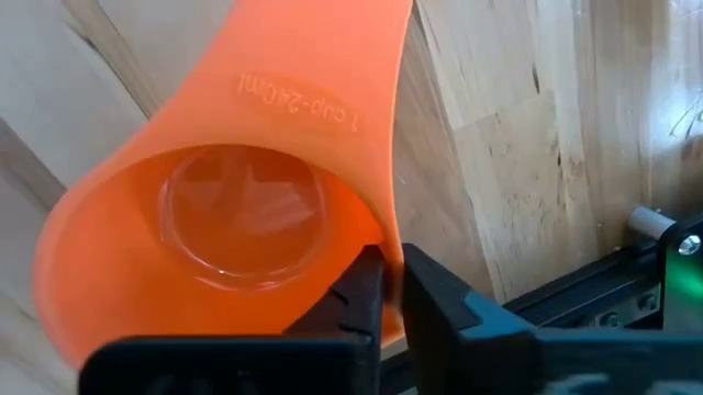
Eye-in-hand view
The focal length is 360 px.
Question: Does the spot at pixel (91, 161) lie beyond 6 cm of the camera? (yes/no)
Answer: yes

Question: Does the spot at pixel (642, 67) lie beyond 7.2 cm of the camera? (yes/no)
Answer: yes

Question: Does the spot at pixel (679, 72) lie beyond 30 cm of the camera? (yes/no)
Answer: no

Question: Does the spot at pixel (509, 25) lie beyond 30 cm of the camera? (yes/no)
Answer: no

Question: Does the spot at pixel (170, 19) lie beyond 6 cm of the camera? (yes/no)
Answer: yes

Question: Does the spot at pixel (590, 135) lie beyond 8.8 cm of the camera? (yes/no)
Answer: yes

